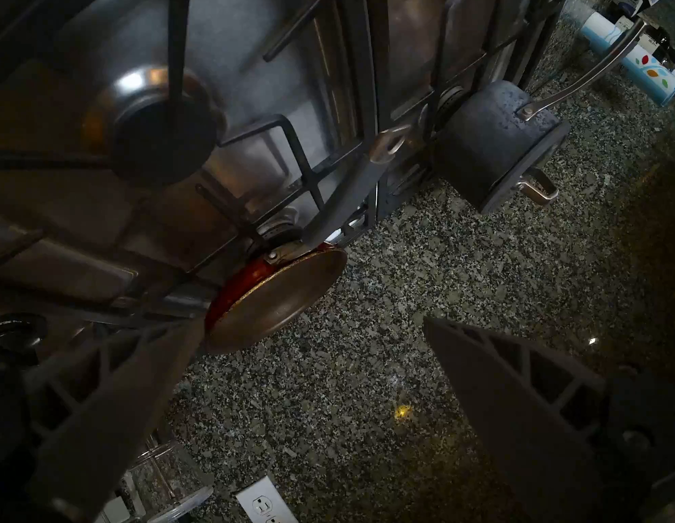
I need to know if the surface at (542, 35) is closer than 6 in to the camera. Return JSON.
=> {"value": false}
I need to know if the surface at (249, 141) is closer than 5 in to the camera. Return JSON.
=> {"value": false}
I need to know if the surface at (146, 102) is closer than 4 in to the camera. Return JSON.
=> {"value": false}
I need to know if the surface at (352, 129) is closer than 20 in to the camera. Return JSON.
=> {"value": true}
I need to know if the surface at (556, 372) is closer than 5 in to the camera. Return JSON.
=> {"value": true}
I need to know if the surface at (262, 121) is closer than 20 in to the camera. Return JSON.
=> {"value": true}
